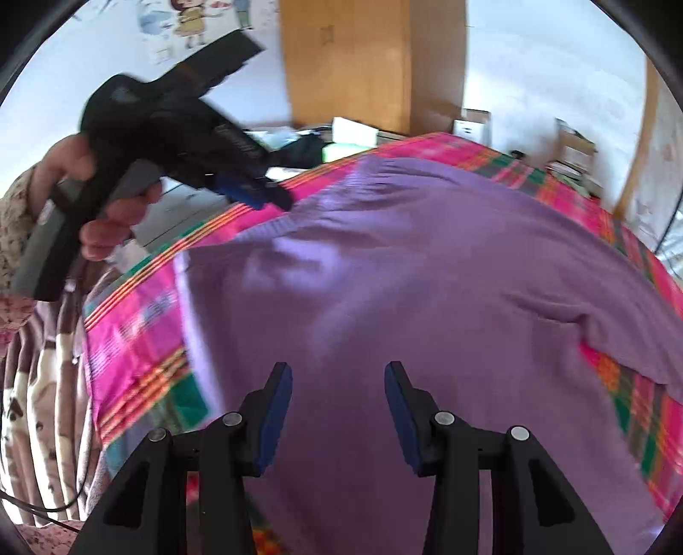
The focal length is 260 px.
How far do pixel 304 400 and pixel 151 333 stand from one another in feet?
0.500

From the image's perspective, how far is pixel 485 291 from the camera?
0.174 m

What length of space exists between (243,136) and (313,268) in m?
0.109

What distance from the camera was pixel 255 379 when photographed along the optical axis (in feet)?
0.478

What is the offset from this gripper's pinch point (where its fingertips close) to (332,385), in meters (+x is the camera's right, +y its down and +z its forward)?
(-0.005, 0.012, 0.012)

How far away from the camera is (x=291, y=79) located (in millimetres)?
1055

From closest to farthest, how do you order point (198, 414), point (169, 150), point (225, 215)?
point (169, 150)
point (198, 414)
point (225, 215)

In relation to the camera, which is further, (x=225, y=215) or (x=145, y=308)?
(x=225, y=215)

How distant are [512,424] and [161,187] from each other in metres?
0.249

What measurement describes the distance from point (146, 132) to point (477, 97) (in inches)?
59.92

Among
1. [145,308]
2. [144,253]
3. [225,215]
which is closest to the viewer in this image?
[145,308]

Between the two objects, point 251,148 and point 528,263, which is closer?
point 251,148

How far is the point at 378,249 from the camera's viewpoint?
209 mm

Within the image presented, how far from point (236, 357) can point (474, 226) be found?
240 millimetres

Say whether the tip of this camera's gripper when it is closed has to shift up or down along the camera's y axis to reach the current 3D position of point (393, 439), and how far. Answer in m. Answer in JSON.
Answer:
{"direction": "down", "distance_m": 0.036}

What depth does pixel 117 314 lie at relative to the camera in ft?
0.648

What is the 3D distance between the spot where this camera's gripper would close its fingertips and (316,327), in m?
0.043

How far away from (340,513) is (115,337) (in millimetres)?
239

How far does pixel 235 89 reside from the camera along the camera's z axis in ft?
3.183

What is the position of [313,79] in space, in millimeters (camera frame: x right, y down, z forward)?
(-126, -1100, 959)

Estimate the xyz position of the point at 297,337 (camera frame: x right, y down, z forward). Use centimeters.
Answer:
(-2.6, 2.4, 16.2)

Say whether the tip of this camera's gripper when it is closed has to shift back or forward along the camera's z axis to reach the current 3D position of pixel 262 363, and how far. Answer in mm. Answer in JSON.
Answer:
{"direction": "forward", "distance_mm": 22}

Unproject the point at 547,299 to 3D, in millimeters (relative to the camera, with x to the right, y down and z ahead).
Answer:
(170, 0, 162)

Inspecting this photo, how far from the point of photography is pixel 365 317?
0.167 meters

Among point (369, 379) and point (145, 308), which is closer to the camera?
point (369, 379)

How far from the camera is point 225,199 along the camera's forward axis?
90.7 cm

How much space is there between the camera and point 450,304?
170mm
